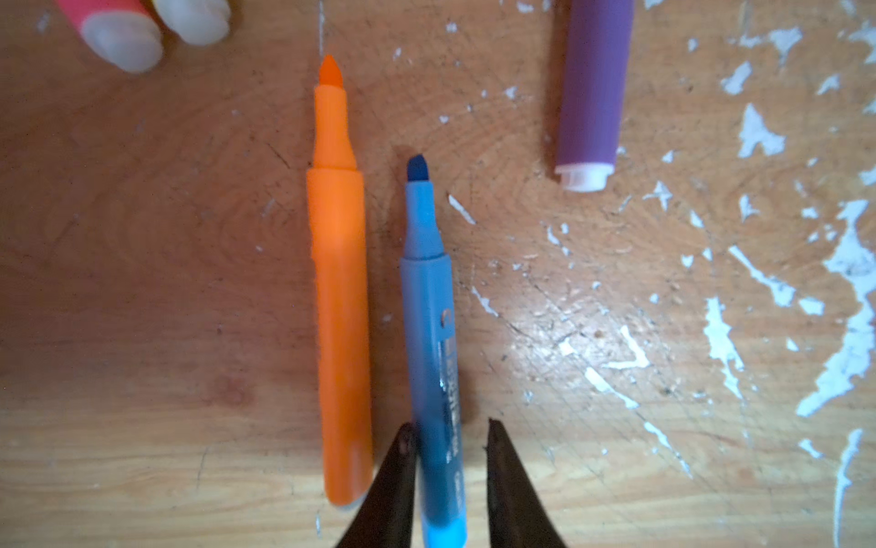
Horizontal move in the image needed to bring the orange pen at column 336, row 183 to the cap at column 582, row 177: right.
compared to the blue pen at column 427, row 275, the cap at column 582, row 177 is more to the right in this shot.
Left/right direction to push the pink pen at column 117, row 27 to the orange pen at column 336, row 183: right.
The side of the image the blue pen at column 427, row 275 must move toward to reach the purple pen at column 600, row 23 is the right.
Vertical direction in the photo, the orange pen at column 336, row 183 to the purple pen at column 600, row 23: up.
